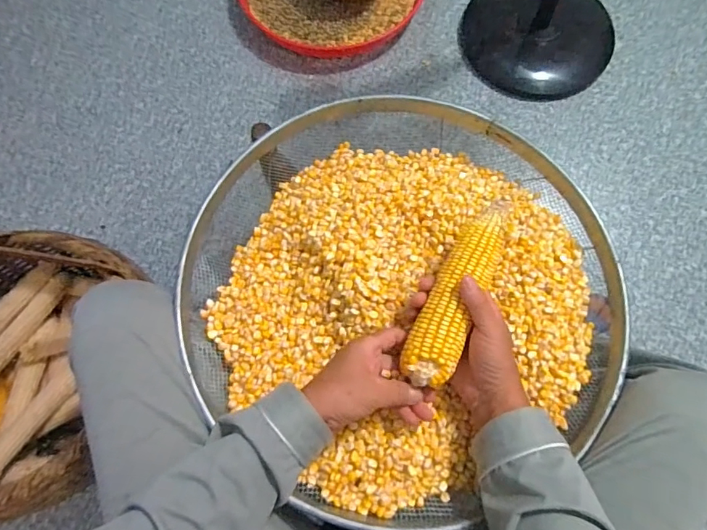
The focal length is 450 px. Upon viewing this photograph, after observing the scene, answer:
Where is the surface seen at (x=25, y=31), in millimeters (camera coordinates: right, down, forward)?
(-826, -589, 1132)

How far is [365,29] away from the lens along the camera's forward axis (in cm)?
108.4

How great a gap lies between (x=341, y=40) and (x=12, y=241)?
2.665 feet

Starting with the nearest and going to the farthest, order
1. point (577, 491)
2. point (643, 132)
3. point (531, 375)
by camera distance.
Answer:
point (577, 491) → point (531, 375) → point (643, 132)

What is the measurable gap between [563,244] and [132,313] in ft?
1.655

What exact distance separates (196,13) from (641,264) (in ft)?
3.926

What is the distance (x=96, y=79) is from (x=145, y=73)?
11.5cm

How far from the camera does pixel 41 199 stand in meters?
1.008

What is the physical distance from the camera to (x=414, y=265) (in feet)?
1.816

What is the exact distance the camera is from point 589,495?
15.13 inches

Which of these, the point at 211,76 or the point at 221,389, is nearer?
the point at 221,389

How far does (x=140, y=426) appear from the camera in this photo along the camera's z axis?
16.70 inches

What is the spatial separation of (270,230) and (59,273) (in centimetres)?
42.1

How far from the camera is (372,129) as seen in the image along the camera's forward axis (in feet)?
3.365

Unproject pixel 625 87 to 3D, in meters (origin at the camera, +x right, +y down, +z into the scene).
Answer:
(0.637, -0.416, 1.030)

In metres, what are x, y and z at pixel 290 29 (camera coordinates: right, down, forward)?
(-0.155, -0.577, 1.087)

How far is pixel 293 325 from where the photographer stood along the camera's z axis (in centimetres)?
54.6

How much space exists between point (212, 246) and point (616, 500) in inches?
32.48

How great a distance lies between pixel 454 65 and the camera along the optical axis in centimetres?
107.2

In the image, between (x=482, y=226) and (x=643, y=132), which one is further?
(x=643, y=132)

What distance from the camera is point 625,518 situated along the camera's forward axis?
398mm

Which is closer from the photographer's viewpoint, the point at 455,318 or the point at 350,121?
the point at 455,318

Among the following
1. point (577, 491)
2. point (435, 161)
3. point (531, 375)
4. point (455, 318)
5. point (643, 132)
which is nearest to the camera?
point (577, 491)
